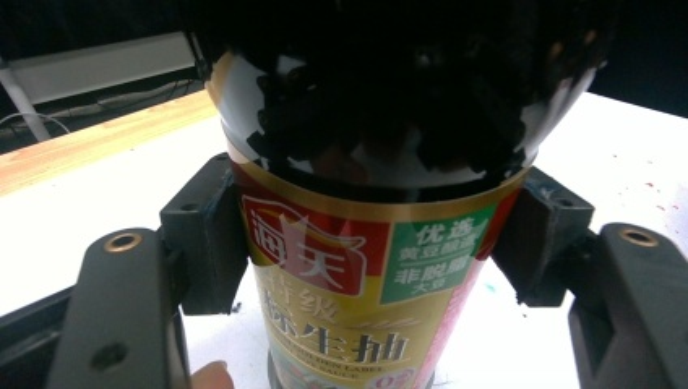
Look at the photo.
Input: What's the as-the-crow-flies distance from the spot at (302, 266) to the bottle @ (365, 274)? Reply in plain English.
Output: Between the spot at (302, 266) and the bottle @ (365, 274), the distance is 13 mm.
